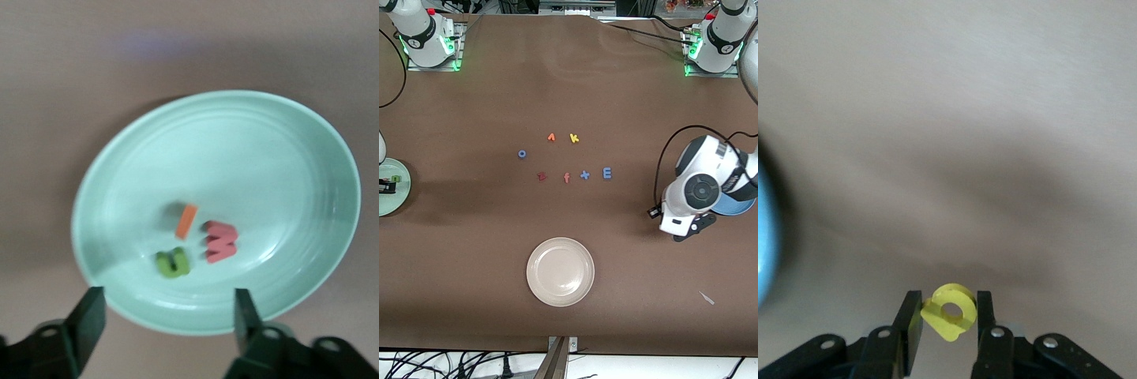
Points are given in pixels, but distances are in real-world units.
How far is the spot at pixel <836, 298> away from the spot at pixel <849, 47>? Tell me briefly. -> Straight line: 0.180 m.
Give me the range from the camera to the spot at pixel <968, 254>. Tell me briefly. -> 0.209 m.
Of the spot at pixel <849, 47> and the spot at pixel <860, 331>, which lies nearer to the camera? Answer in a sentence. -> That's the spot at pixel <849, 47>.
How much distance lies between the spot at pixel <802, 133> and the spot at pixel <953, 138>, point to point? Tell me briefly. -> About 0.104 m apart.
